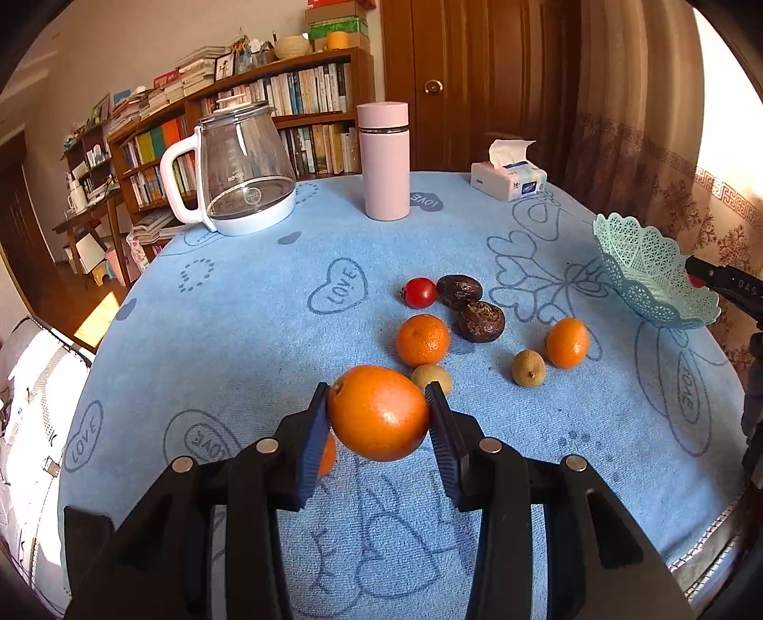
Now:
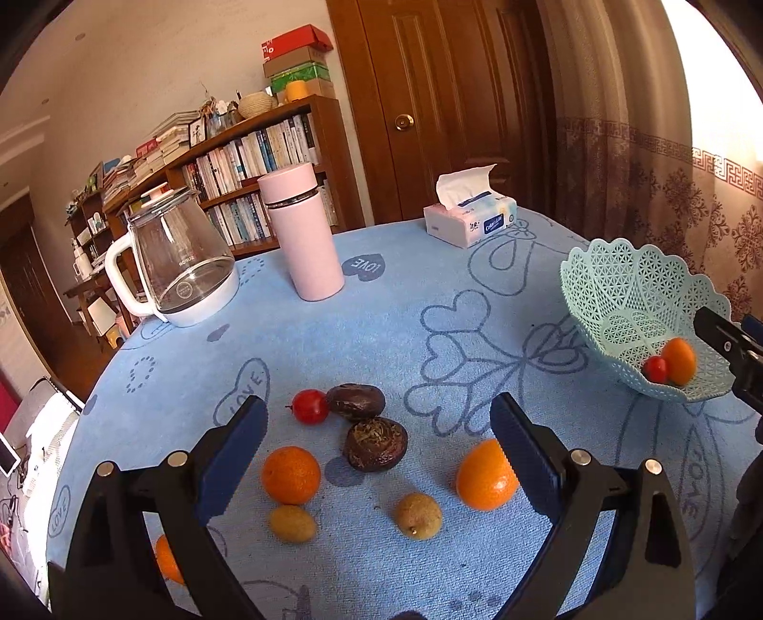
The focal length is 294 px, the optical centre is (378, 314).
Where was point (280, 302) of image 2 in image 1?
[350, 219]
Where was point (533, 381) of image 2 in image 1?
[575, 297]
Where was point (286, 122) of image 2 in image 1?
[321, 68]
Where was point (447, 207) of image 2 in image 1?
[494, 166]
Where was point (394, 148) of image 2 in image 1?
[420, 109]
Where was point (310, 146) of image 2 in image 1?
[341, 94]
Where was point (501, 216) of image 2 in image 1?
[534, 183]
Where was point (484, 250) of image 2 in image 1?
[522, 205]
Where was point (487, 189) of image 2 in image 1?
[524, 159]
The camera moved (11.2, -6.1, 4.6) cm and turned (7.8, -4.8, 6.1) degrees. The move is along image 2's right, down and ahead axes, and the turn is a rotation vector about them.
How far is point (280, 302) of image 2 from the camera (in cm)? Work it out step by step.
Match in image 1: (350, 219)
Lens distortion: small
With the camera's turn undone = (350, 219) rotated by (-7.8, 4.8, -6.1) degrees = (368, 264)
Shift in x = 368 − 280 = 88 px
Pixels from centre = 368 − 378 = -10 px
Depth = (focal length × move right − pixels from centre × move ahead) / shift = (294 × 11.2 − (-10) × 4.6) / 88 = (3292.8 − (-46)) / 88 = 3338.8 / 88 = 37.9 cm
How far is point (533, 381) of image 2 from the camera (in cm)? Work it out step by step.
Match in image 1: (575, 297)
Lens distortion: too large to triangulate
Depth ≈ 20.6 cm
